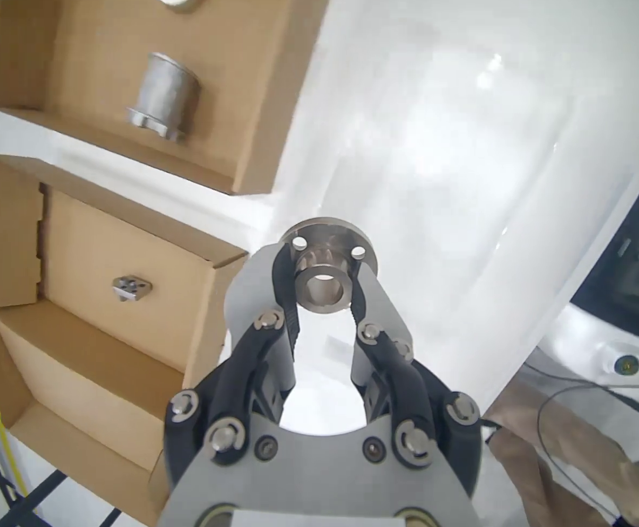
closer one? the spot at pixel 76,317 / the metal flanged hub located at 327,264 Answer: metal flanged hub located at 327,264
